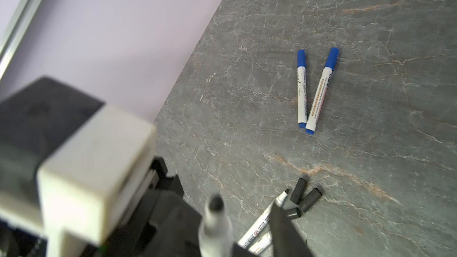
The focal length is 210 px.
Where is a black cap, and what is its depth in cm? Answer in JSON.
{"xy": [311, 198], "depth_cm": 29.6}
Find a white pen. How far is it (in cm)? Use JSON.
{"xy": [317, 102], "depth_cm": 33.5}
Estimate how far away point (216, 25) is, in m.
0.642
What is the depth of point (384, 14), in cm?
32.5
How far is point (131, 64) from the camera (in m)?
0.632
